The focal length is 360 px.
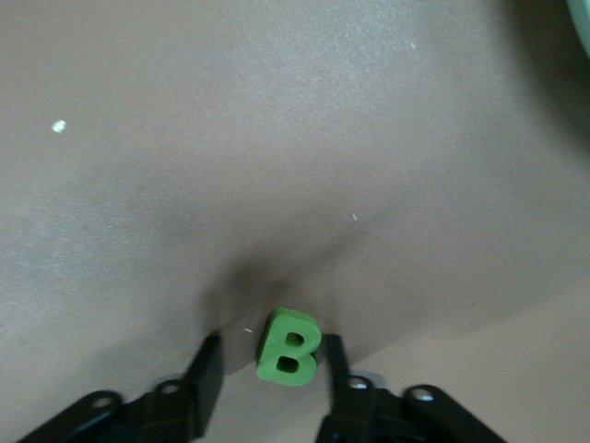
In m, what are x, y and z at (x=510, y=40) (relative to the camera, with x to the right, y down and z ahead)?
(0.079, -0.068, 0.131)

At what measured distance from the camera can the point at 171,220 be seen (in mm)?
141

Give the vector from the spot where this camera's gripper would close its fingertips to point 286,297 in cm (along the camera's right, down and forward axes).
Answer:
(0.6, -2.8, -1.4)

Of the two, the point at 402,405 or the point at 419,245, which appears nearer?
the point at 402,405

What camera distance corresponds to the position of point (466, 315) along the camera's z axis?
0.156 meters

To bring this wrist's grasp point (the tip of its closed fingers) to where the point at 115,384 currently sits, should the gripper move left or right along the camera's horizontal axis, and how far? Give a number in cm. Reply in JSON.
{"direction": "left", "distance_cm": 6.9}

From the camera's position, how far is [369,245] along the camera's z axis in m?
0.147

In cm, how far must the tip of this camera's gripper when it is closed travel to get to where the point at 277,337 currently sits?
2.1

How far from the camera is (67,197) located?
0.137m

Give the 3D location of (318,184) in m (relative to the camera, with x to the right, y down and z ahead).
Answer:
(0.008, -0.015, 0.140)

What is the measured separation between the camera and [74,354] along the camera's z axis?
5.97 inches

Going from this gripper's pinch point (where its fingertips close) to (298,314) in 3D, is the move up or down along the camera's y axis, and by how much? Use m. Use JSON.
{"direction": "up", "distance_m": 0.022}

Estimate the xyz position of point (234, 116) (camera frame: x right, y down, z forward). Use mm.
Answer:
(-23, -40, 133)

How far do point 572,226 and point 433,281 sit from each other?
0.062 meters

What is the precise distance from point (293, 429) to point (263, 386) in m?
0.028

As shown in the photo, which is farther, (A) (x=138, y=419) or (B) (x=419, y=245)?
(B) (x=419, y=245)

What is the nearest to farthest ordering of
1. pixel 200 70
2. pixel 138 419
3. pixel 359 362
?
pixel 138 419
pixel 200 70
pixel 359 362

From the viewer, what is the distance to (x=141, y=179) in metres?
0.137

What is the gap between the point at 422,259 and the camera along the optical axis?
149mm

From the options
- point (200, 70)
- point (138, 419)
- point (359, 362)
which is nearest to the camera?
point (138, 419)

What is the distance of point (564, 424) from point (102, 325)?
0.718 feet

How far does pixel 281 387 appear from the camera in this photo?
0.525 ft

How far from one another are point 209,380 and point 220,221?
6.1cm

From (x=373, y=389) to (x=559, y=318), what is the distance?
0.104m

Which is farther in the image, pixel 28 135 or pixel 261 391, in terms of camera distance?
pixel 261 391

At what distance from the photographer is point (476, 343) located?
159 millimetres
